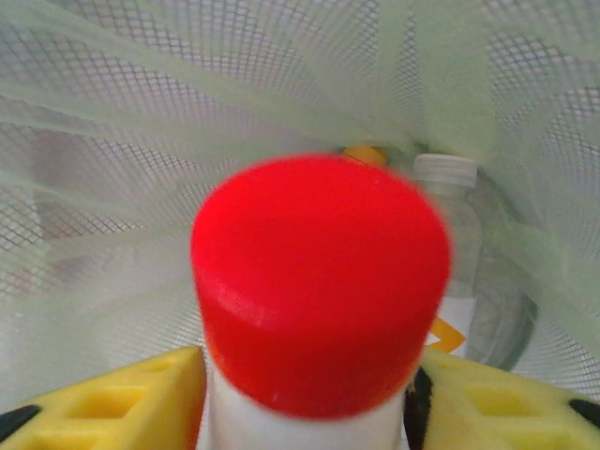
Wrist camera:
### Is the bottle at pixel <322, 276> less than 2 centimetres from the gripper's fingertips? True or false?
False.

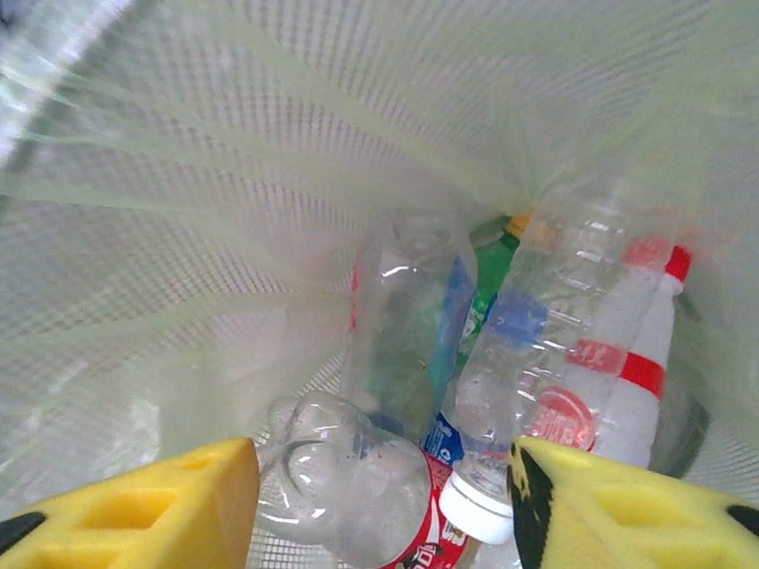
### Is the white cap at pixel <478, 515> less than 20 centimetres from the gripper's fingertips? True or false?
True.

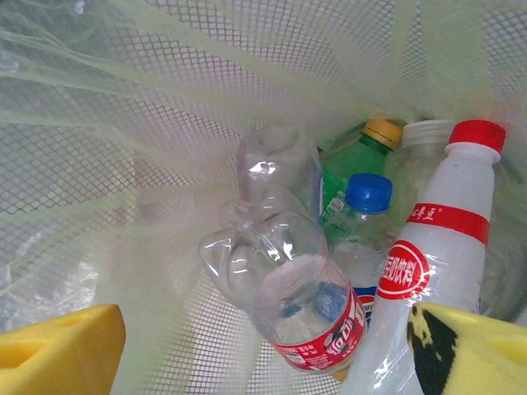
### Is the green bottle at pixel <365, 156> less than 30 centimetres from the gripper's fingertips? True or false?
True.

